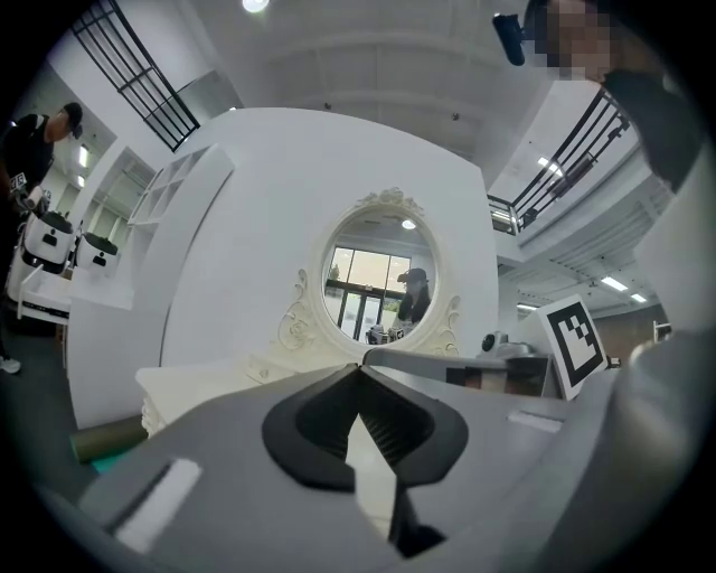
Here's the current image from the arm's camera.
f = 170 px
Prompt: Who's closer to the camera, pixel (350, 235) or pixel (292, 322)?
Response: pixel (292, 322)

Prompt: Which lies at the greater depth: pixel (348, 146) or pixel (344, 416)?
Response: pixel (348, 146)

Prompt: What depth would a depth sensor at the camera report for pixel (379, 223)? Use cm.
Response: about 73.4 centimeters

Prompt: Which one is less deep in the scene, pixel (233, 308) or pixel (387, 146)?
Response: pixel (233, 308)

Prompt: How far does pixel (344, 416) sit from pixel (233, 308)? Use cm.
Response: about 81.9 centimeters

